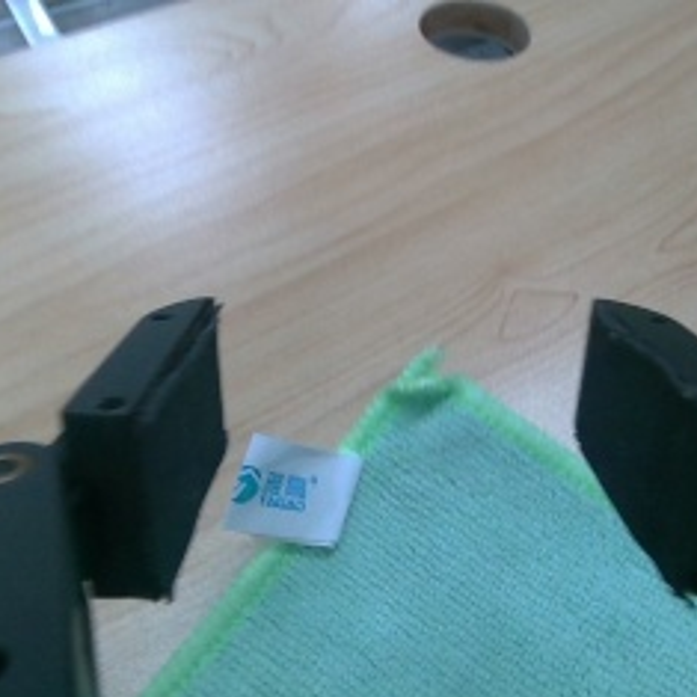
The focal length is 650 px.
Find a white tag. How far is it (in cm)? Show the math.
Location: (298, 481)
Endpoints: (238, 480), (348, 504)
Span in the image = sqrt((348 - 238)^2 + (504 - 480)^2) = 113 px
Physical span ≈ 2.8 cm
Depth = focal length * physical span / span in the image = 650 * 2.8 / 113 = 16.1 cm
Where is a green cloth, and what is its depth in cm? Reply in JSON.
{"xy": [484, 600], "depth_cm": 14.9}
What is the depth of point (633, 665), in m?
0.143
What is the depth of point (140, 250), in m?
0.203
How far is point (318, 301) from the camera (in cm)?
19.5
